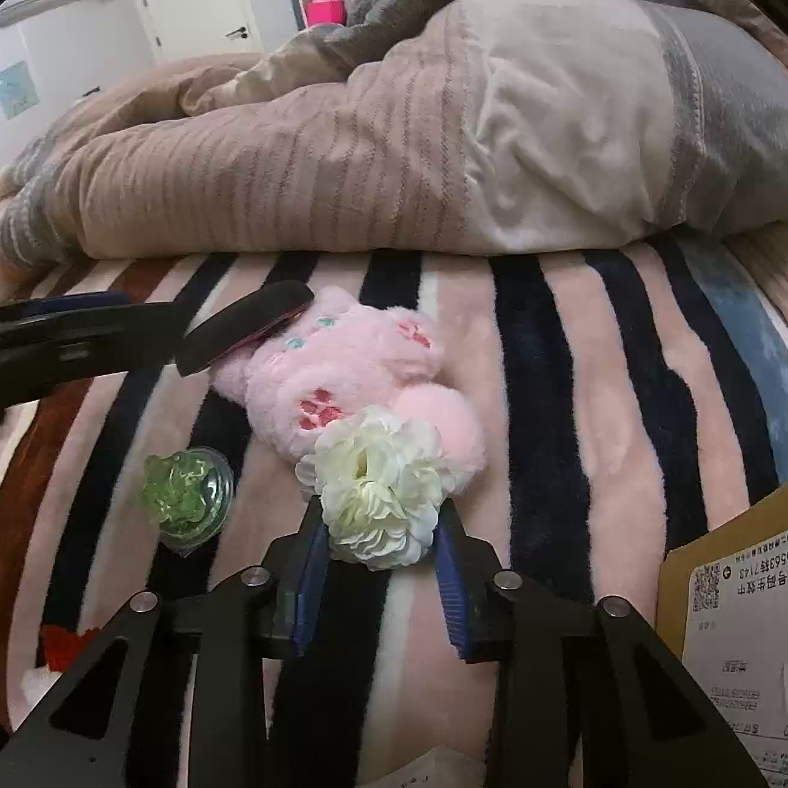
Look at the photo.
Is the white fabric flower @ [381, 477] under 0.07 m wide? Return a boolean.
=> True
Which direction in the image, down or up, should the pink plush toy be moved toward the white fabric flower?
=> down
